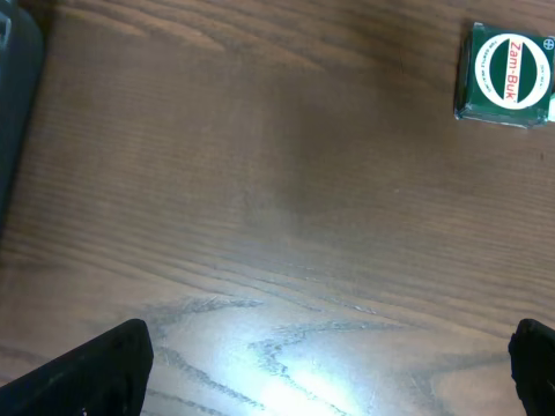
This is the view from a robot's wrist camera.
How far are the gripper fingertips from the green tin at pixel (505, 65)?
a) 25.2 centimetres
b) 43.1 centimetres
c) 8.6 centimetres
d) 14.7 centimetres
a

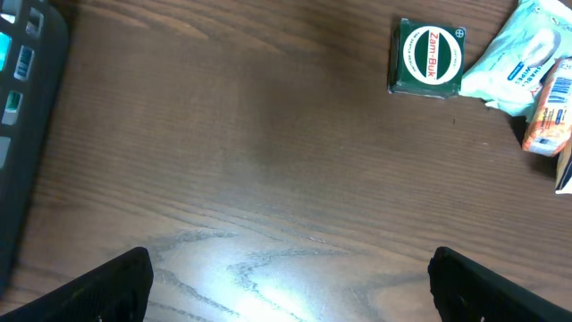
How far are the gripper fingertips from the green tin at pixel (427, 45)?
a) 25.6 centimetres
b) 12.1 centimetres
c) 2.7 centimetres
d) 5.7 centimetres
a

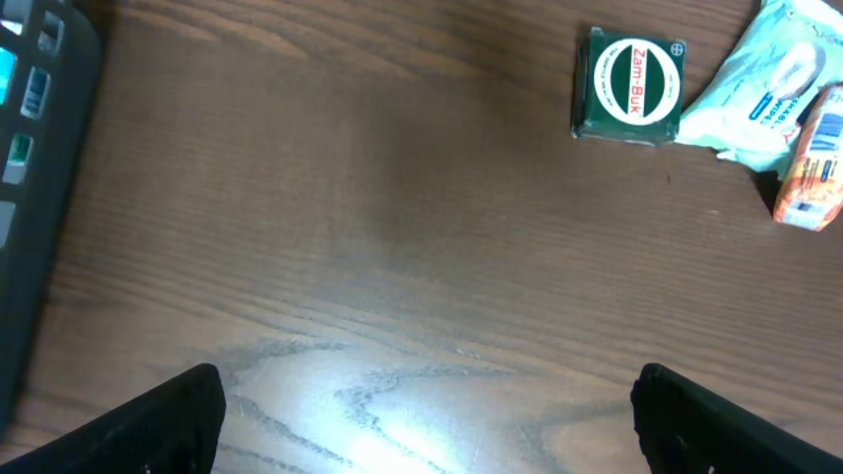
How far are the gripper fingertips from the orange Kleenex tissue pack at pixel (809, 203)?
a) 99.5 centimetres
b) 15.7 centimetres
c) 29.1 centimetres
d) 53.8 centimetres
c

